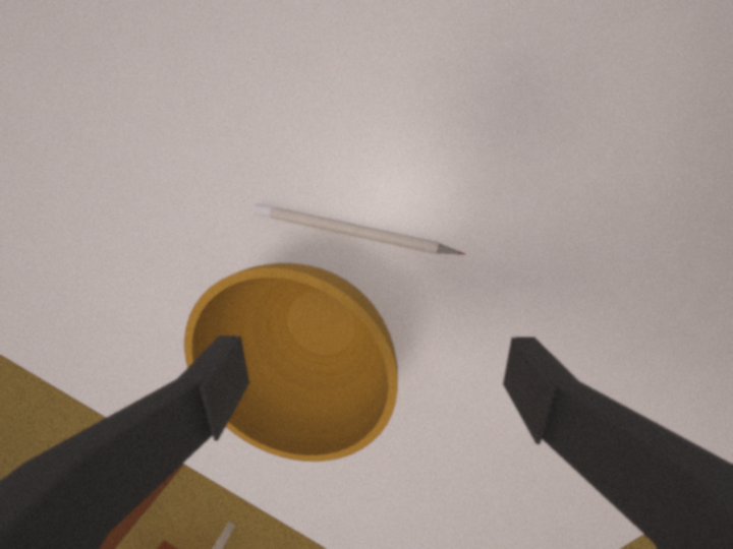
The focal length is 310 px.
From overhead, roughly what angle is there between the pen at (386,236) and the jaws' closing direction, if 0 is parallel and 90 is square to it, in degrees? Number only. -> 11
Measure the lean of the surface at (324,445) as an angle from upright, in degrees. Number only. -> 5
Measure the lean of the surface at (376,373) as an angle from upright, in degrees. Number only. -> 28
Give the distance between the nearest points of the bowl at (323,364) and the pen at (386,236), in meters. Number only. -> 0.027
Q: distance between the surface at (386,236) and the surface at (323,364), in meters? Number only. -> 0.107
